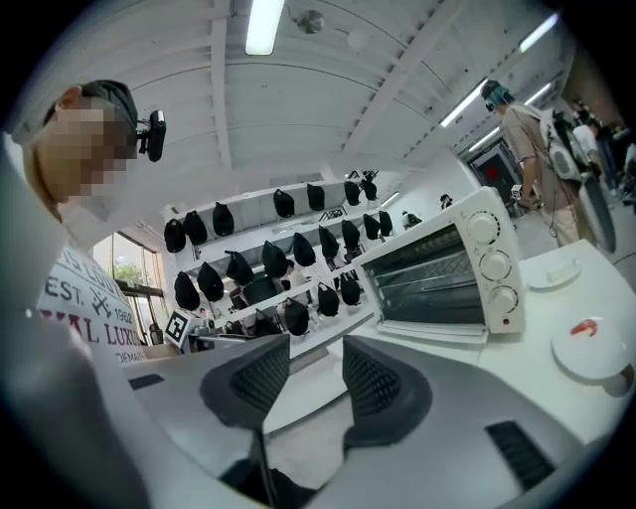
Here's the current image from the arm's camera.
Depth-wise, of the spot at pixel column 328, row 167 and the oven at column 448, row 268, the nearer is the oven at column 448, row 268.
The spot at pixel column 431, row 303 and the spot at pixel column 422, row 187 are 5.06 metres apart.
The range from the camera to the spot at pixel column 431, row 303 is 0.33 metres.
